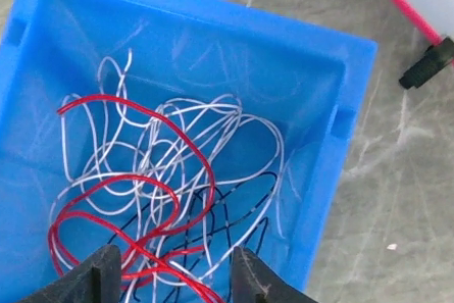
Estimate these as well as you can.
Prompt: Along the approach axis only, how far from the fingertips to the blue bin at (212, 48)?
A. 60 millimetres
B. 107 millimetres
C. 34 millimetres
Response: B. 107 millimetres

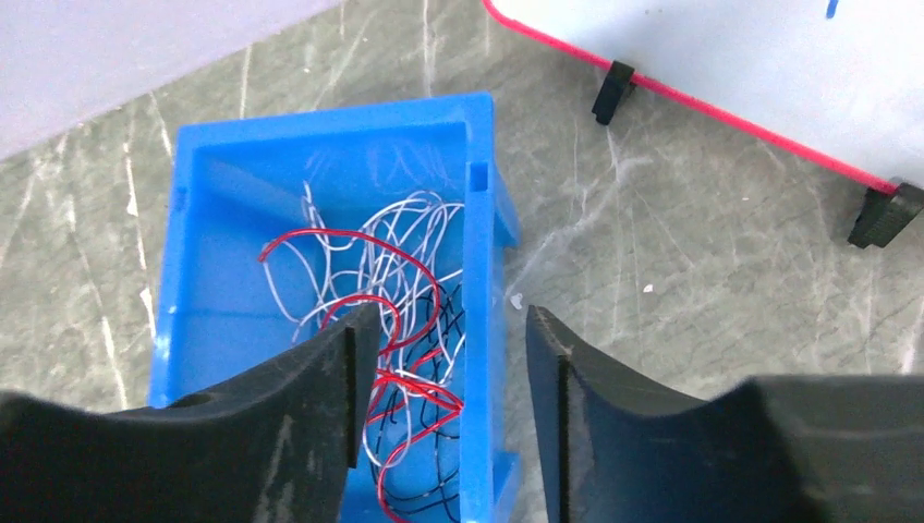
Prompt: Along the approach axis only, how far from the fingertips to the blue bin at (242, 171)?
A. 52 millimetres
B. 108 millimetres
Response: B. 108 millimetres

